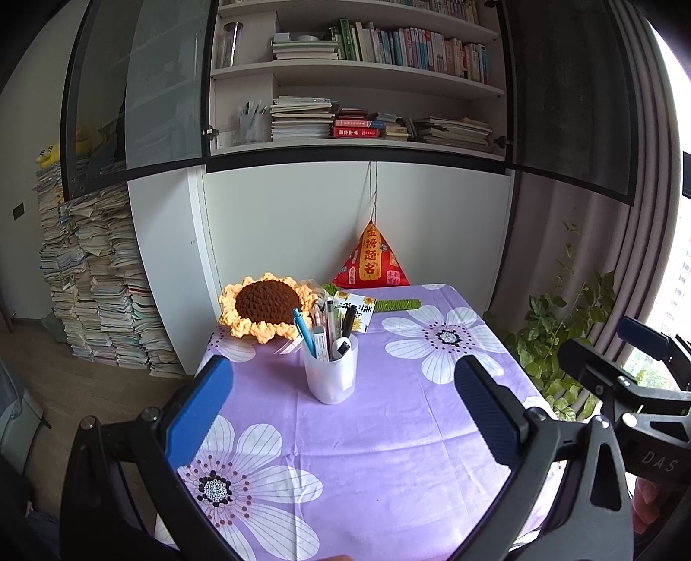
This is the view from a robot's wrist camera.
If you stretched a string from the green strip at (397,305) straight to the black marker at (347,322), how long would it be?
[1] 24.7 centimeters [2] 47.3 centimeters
1
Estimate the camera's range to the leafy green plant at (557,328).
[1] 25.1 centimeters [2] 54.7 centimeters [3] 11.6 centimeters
2
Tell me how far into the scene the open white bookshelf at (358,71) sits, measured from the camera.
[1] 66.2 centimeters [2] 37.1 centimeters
1
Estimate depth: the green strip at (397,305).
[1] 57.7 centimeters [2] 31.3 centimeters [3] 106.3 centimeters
1
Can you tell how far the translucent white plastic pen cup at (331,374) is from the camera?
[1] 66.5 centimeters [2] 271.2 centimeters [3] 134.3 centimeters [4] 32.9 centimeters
4
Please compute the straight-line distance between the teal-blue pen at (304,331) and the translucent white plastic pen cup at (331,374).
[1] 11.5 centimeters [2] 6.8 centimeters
2
